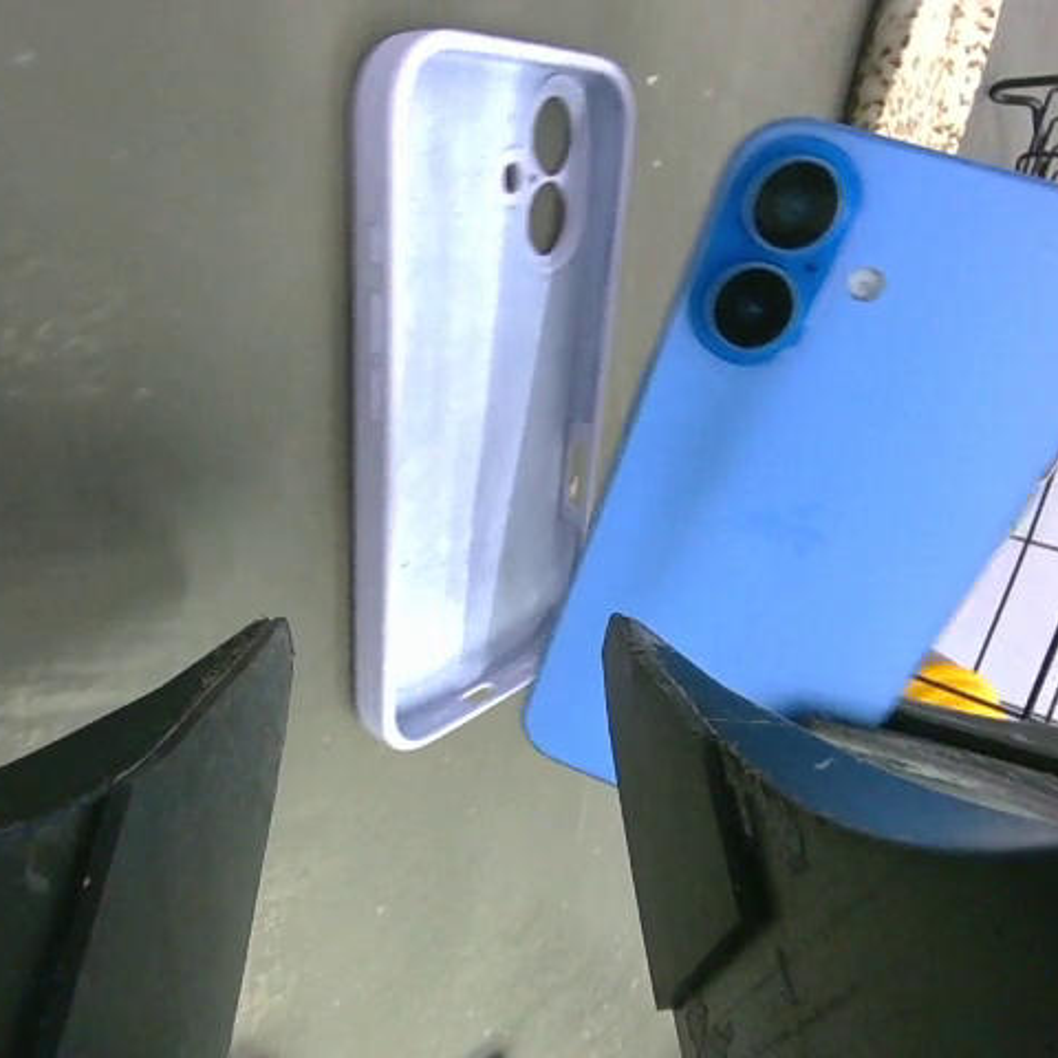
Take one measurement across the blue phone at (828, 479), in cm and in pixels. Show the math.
Real size ≈ 7.0 cm
Edges: (635, 408), (996, 542)
Apparent size = √((996 - 635)² + (542 - 408)²) = 385 px
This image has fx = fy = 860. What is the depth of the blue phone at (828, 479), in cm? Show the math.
Distance from the camera = focal length × real size / apparent size = 860 × 7.0 / 385 = 15.6 cm
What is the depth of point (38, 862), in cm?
6.0
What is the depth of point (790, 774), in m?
0.082
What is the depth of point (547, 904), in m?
0.323
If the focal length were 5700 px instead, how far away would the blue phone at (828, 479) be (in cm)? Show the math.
Distance from the camera = focal length × real size / apparent size = 5700 × 7.0 / 385 = 103.6 cm
